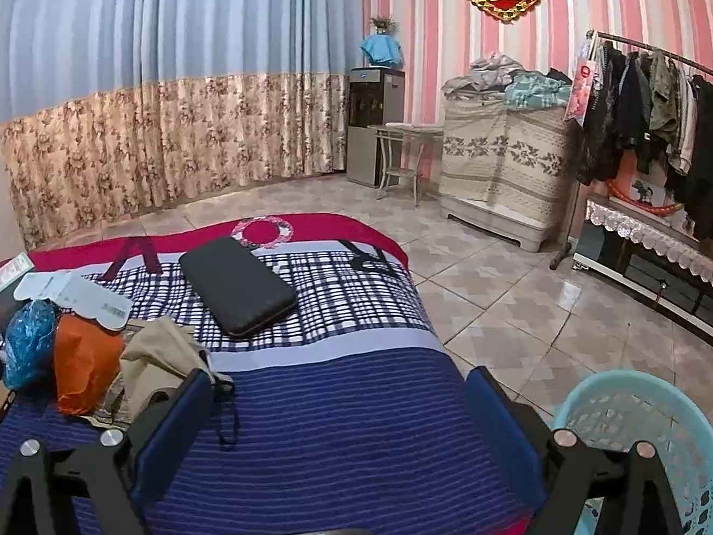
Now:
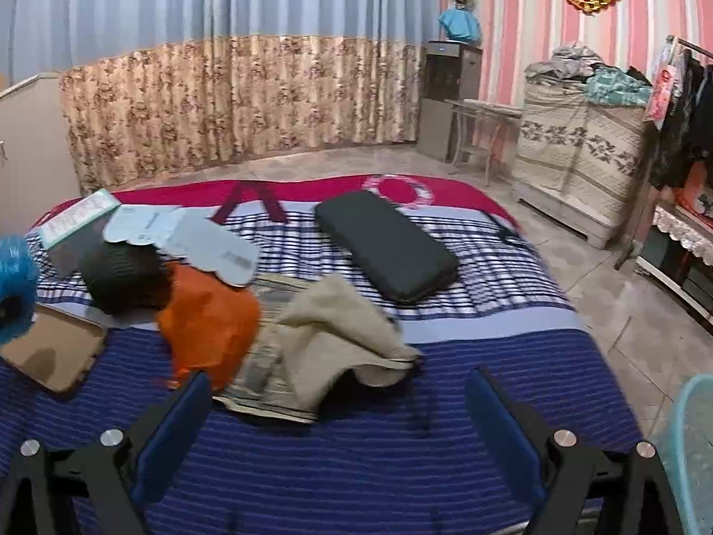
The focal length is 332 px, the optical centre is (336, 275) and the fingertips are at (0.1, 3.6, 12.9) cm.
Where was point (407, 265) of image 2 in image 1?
[245, 302]
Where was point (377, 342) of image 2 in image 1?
[185, 370]
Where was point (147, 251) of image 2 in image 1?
[44, 305]
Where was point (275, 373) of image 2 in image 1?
[123, 397]
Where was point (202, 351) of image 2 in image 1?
[74, 382]
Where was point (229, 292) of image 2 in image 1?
[101, 336]
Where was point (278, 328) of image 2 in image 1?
[122, 362]
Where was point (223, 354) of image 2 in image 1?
[88, 384]
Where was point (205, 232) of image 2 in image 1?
[87, 288]
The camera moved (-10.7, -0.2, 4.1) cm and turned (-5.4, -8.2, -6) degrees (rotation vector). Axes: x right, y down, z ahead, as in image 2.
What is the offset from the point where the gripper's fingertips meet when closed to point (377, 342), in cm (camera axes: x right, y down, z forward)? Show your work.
In image 1: (185, 370)
Lens distortion: too large to triangulate
Estimated depth ~ 19.4 cm
Right of the camera = (x - centre x) * depth / focal length = (377 - 336) * 19.4 / 332 = 2.4 cm
Down from the camera = (y - centre y) * depth / focal length = (342 - 275) * 19.4 / 332 = 3.9 cm
From the fingertips = (right, down, depth) - fingertips = (2.4, 3.9, 19.4) - (0.1, 3.6, 12.9) = (2.3, 0.3, 6.5) cm
Is that point where the fingertips would close? no
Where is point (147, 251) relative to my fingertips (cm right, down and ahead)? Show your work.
In image 1: (44, 305)
Lens distortion: too large to triangulate
Estimated depth ~ 23.4 cm
Right of the camera ~ -15.2 cm
Down from the camera ~ -1.9 cm
From the fingertips = (right, down, depth) - fingertips = (-15.2, -1.9, 23.4) - (0.1, 3.6, 12.9) = (-15.3, -5.5, 10.5) cm
Is that point where the fingertips would close? no
